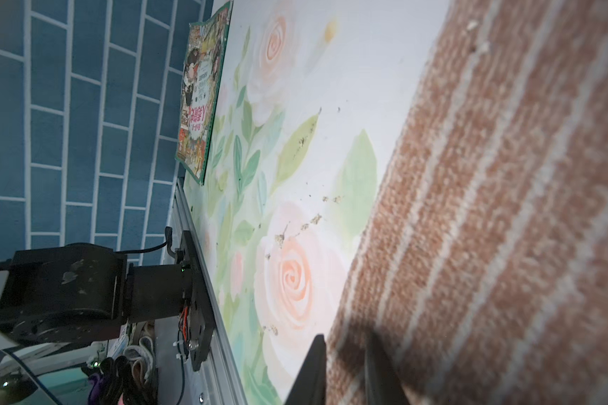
If you kept only the pixel columns with index above width / 2, would the book still be visible?

no

Suppose you stand behind the camera facing the same way. Which shoulder, right or left, is the book farther from?

right

